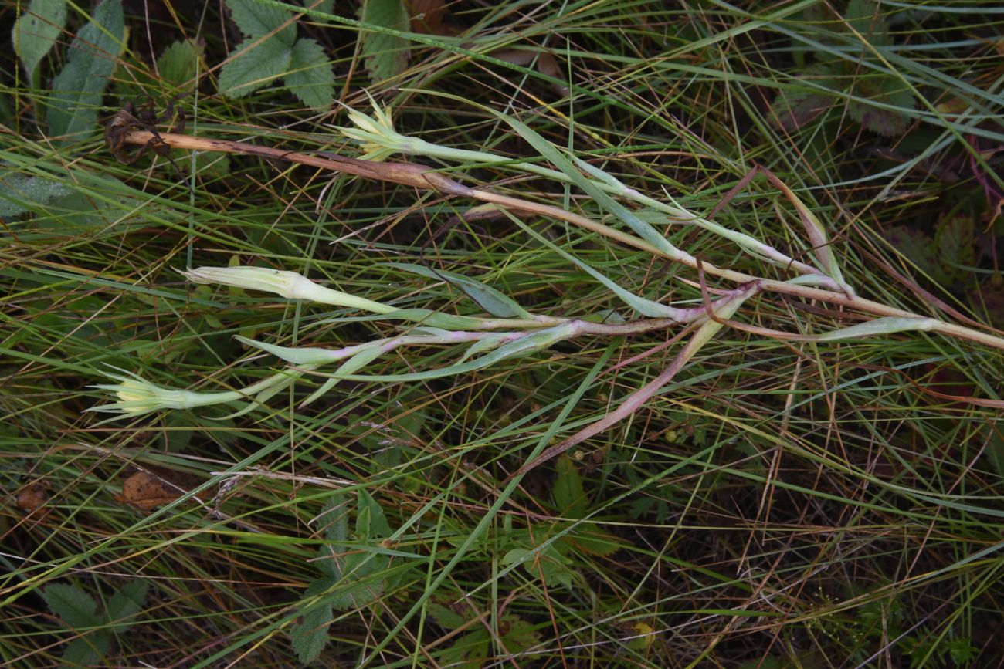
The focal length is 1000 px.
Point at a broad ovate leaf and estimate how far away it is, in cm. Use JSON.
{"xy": [310, 74], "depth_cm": 32.4}
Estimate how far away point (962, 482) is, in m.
0.307
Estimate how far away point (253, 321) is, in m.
0.320
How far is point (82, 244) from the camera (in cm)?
30.6
